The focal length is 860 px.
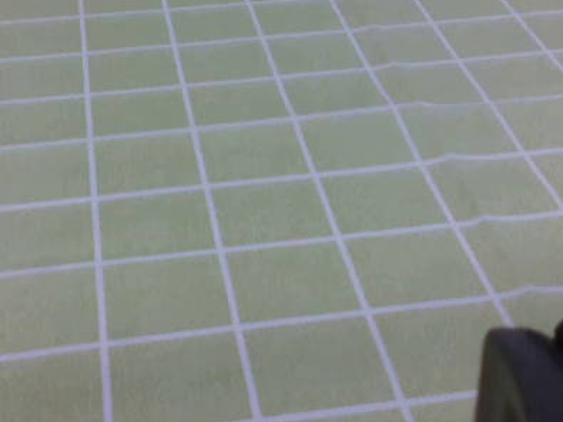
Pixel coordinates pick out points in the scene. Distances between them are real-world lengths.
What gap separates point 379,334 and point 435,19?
0.696 ft

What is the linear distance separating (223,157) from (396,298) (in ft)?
0.330

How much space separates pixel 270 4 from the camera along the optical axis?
45.9 centimetres

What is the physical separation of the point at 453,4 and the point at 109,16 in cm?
18.1

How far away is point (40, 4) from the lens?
463 millimetres

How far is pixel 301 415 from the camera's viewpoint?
266mm

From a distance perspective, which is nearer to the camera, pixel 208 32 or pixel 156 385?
pixel 156 385

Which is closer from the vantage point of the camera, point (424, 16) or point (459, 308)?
point (459, 308)

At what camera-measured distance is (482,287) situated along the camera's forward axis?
306 mm

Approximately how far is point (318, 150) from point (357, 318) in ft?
0.301

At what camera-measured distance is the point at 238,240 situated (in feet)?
1.059

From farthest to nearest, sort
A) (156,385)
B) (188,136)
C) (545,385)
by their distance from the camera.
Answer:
(188,136), (156,385), (545,385)

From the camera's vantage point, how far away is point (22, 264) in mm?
315

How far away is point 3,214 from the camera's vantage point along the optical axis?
336 mm

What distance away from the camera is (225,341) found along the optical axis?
288mm

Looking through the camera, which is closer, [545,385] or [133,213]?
[545,385]

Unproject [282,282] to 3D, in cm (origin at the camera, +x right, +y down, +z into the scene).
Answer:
(0.0, 2.5, 30.6)

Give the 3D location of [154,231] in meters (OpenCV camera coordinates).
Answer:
(-0.048, 0.008, 0.326)

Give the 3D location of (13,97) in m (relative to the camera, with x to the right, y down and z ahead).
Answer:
(-0.125, -0.053, 0.397)

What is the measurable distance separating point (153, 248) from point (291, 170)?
69mm

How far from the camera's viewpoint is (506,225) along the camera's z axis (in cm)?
33.0

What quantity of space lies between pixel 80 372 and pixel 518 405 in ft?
0.670

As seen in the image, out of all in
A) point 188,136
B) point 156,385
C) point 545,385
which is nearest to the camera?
point 545,385
